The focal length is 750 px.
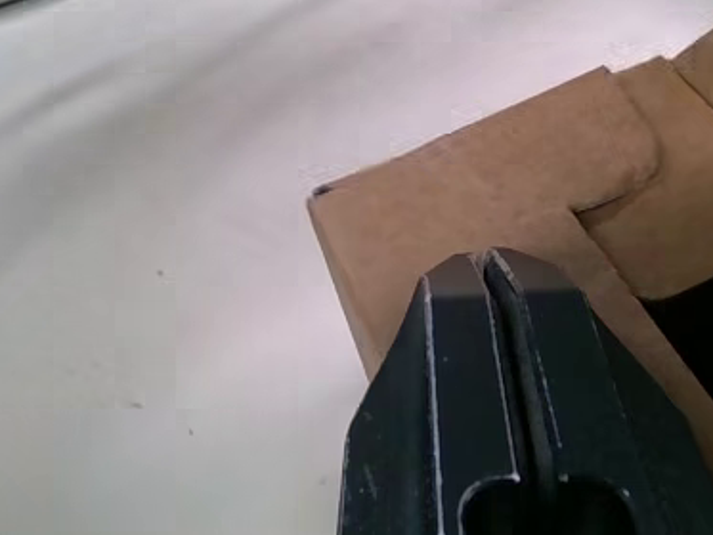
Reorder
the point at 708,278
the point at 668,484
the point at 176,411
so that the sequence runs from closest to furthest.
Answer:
the point at 668,484 → the point at 708,278 → the point at 176,411

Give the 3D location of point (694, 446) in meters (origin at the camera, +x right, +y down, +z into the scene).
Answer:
(0.029, 0.016, 0.063)

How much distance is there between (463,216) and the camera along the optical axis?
114mm

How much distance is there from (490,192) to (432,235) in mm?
12

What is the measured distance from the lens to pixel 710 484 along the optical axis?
59mm

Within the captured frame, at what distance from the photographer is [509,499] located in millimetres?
61

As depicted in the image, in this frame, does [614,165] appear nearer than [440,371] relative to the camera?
No

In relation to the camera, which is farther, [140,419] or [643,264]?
[140,419]

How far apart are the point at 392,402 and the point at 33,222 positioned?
16.7cm

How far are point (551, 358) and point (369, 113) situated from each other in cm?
14.2

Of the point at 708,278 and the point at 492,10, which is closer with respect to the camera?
the point at 708,278

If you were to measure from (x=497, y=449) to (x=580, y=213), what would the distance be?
6.1 centimetres

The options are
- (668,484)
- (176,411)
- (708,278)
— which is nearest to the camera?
(668,484)

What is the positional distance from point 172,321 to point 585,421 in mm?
132

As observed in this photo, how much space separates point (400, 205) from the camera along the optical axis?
0.117 metres

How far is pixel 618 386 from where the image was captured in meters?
0.068

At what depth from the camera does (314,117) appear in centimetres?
20.5

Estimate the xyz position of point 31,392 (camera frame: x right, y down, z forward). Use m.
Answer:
(-0.074, 0.029, 0.178)

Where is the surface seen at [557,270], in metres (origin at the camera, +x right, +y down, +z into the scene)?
(0.025, 0.000, 0.092)

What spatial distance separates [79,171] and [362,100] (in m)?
0.081

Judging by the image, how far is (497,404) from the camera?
0.066m

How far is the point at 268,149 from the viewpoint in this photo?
7.98 inches

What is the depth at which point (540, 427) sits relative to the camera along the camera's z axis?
65 millimetres
